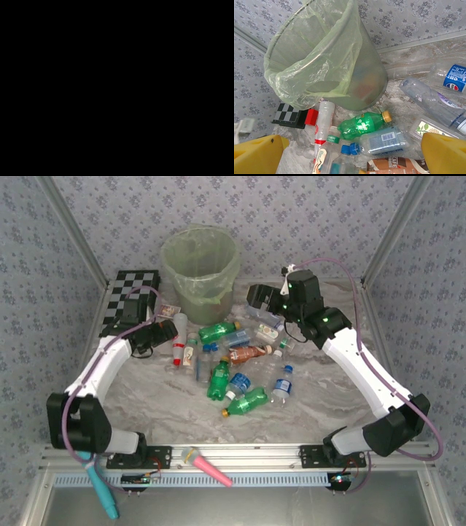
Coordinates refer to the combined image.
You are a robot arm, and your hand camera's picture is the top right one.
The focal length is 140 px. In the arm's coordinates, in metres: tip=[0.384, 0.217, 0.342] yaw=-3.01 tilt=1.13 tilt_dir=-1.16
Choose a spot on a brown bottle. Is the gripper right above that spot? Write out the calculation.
Brown bottle: at (397, 165)
Spot straight below the gripper: (422, 169)
Error right in the picture ~ -0.045 m
Error up in the picture ~ 0.011 m
Picture right, in the arm's axes = (cos(yaw), sin(yaw)) = (cos(-3.01), sin(-3.01)) = (-0.991, -0.131)
Picture up, in the arm's axes = (-sin(yaw), cos(yaw)) = (0.131, -0.991)
Move = error right * picture right + error up * picture up = -0.045 * (-0.991, -0.131) + 0.011 * (0.131, -0.991) = (0.046, -0.005) m
Target = tip + move = (0.384, 0.217) + (0.046, -0.005) = (0.430, 0.212) m
Distance to move = sqrt(0.046**2 + (-0.005)**2) = 0.046 m
Lined up (within 0.02 m)? 0.046 >= 0.02, so no
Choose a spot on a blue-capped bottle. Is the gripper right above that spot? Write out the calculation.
Blue-capped bottle: at (379, 143)
Spot straight below the gripper: (422, 169)
Error right in the picture ~ -0.078 m
Error up in the picture ~ 0.061 m
Picture right, in the arm's axes = (cos(yaw), sin(yaw)) = (cos(-3.01), sin(-3.01)) = (-0.991, -0.131)
Picture up, in the arm's axes = (-sin(yaw), cos(yaw)) = (0.131, -0.991)
Move = error right * picture right + error up * picture up = -0.078 * (-0.991, -0.131) + 0.061 * (0.131, -0.991) = (0.085, -0.050) m
Target = tip + move = (0.384, 0.217) + (0.085, -0.050) = (0.469, 0.167) m
Distance to move = sqrt(0.085**2 + (-0.050)**2) = 0.099 m
Lined up (within 0.02 m)? 0.099 >= 0.02, so no
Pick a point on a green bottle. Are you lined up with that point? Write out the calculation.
Green bottle: at (364, 125)
Spot straight below the gripper: (422, 169)
Error right in the picture ~ -0.111 m
Error up in the picture ~ 0.112 m
Picture right, in the arm's axes = (cos(yaw), sin(yaw)) = (cos(-3.01), sin(-3.01)) = (-0.991, -0.131)
Picture up, in the arm's axes = (-sin(yaw), cos(yaw)) = (0.131, -0.991)
Move = error right * picture right + error up * picture up = -0.111 * (-0.991, -0.131) + 0.112 * (0.131, -0.991) = (0.125, -0.096) m
Target = tip + move = (0.384, 0.217) + (0.125, -0.096) = (0.509, 0.121) m
Distance to move = sqrt(0.125**2 + (-0.096)**2) = 0.158 m
Lined up (within 0.02 m)? 0.158 >= 0.02, so no
